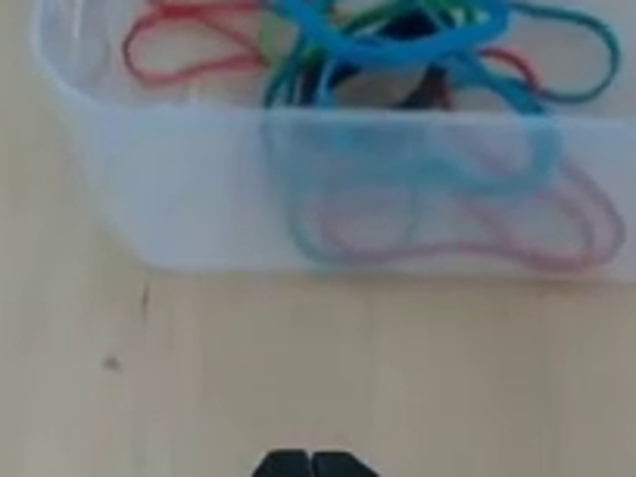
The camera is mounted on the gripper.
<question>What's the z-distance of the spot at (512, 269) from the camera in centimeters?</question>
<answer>29.2 centimeters.</answer>
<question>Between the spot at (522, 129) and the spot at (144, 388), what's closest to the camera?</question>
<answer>The spot at (522, 129).</answer>
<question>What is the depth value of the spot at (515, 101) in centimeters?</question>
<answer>30.4 centimeters.</answer>
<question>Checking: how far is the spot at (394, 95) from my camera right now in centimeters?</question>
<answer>30.3 centimeters.</answer>
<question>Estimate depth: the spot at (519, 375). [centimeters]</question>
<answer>27.9 centimeters.</answer>
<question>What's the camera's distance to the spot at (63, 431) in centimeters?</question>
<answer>25.7 centimeters.</answer>
